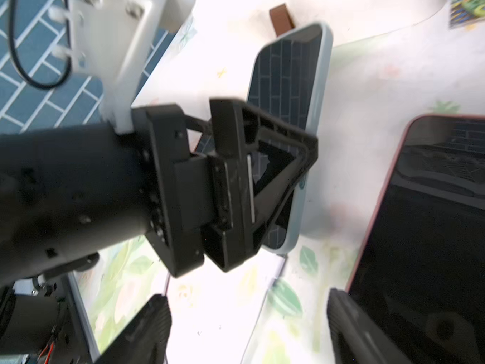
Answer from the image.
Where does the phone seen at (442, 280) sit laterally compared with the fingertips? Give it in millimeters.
Just about 110 millimeters right.
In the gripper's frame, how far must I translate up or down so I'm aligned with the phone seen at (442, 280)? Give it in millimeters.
Shift 25 millimeters down.
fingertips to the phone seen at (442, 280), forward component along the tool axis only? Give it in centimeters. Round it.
3 centimeters forward.
